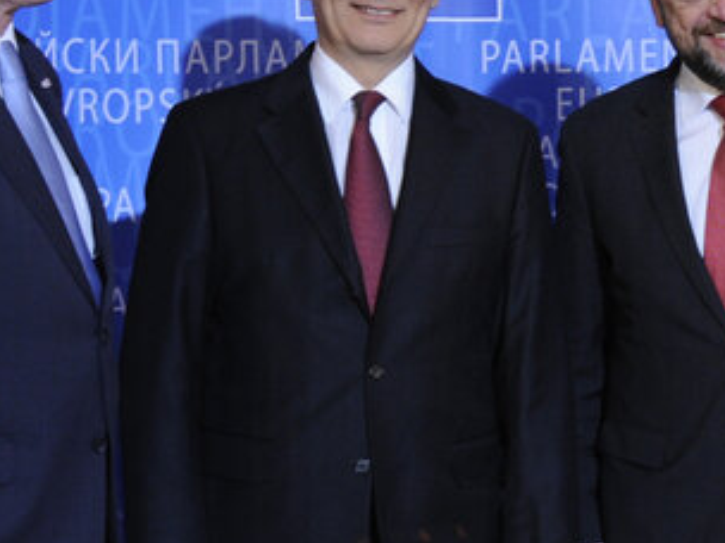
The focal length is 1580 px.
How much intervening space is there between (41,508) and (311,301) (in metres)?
0.48

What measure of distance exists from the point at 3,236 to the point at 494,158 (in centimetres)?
75

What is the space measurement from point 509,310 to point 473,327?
72 millimetres

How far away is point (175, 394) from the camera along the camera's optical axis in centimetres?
228

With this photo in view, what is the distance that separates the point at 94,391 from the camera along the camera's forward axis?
2.12 meters

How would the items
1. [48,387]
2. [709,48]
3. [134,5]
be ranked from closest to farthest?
[48,387] < [709,48] < [134,5]

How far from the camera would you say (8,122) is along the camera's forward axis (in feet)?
6.68

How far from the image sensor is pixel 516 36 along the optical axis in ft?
11.1

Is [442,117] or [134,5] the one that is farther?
[134,5]

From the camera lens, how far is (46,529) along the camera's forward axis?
6.80ft

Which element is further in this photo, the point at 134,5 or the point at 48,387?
the point at 134,5

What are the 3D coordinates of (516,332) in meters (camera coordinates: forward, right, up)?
(2.35, 0.23, -0.09)

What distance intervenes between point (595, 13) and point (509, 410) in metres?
1.32

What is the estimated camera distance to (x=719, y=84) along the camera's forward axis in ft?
8.06

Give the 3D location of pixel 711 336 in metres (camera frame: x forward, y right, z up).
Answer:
(2.38, 0.53, -0.10)

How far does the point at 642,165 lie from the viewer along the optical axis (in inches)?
97.6

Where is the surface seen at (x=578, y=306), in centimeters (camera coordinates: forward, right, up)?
(251, 35, -6)

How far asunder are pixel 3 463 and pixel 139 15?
5.14ft

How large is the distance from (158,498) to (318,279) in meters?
0.38

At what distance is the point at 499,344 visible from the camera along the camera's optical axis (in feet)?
7.79

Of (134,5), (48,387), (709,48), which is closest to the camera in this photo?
(48,387)

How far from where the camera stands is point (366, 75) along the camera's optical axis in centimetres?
239

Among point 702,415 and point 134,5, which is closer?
point 702,415
